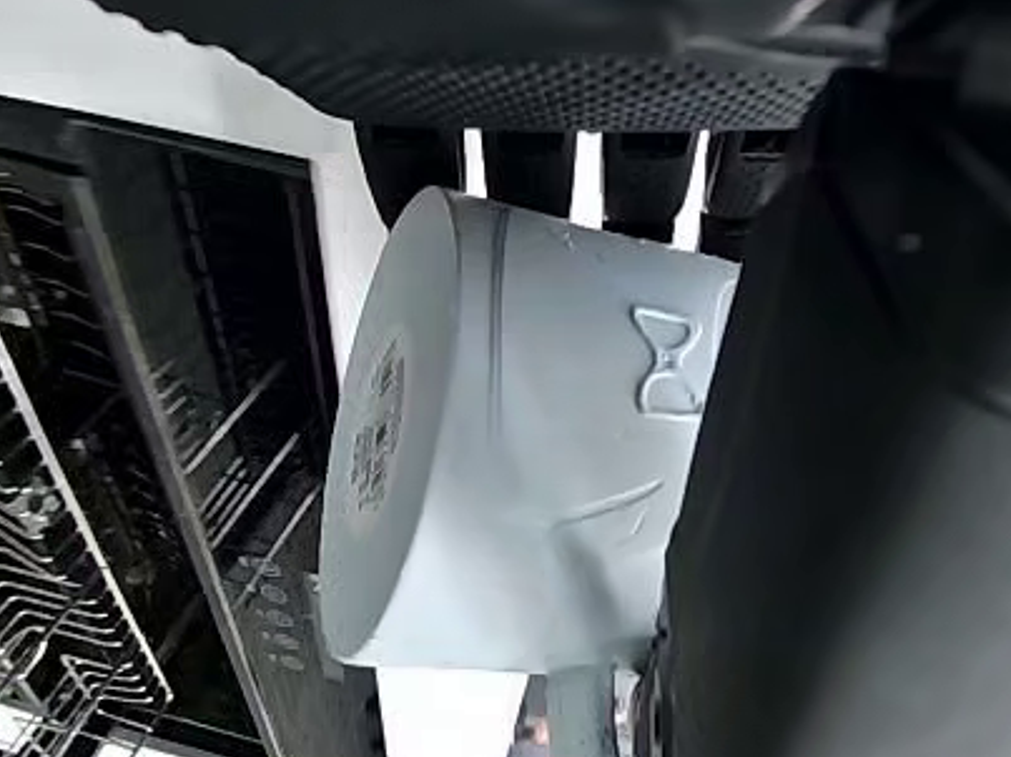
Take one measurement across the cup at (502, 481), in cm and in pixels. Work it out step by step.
True span ~ 6.4 cm
Endpoints: (457, 669), (566, 221)
Span in pixels = sqrt((566 - 457)**2 + (669 - 221)**2) = 461 px
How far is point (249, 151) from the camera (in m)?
0.23
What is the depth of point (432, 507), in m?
0.09
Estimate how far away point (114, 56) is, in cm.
21.9
